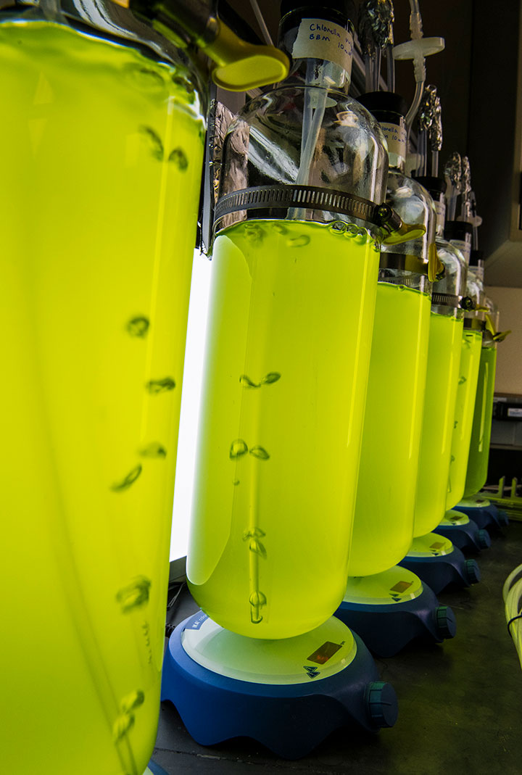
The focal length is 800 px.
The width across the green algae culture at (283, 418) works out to 11 centimeters.
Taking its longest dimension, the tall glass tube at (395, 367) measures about 42 centimeters.
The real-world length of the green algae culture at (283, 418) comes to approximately 29 centimeters.
